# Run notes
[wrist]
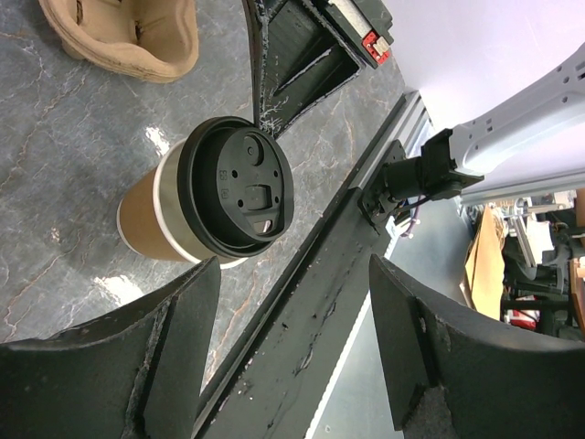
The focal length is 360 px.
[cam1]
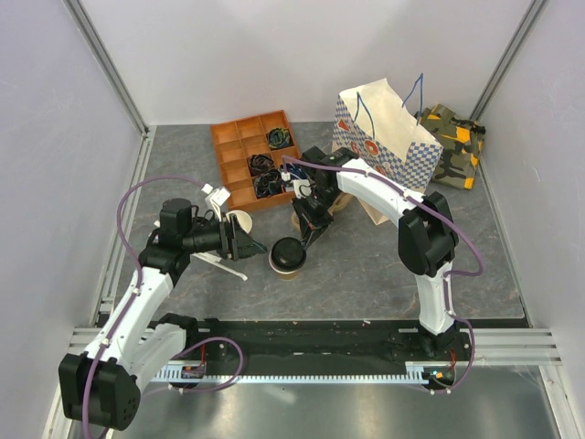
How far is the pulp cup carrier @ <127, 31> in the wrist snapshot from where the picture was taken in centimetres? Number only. 28.7
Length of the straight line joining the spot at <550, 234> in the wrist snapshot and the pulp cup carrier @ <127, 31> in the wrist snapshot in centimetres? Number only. 152.1
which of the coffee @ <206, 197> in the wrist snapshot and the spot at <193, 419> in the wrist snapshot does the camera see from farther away coffee @ <206, 197> in the wrist snapshot
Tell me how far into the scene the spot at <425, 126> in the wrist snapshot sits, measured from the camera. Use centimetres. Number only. 79.2
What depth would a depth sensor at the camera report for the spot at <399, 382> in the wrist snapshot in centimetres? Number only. 10.6
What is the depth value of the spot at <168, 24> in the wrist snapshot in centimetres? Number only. 28.1
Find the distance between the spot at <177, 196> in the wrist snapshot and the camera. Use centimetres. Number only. 20.1
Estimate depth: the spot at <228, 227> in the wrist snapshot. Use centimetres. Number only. 19.9
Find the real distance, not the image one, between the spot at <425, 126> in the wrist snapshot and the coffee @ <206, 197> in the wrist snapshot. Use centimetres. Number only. 71.2
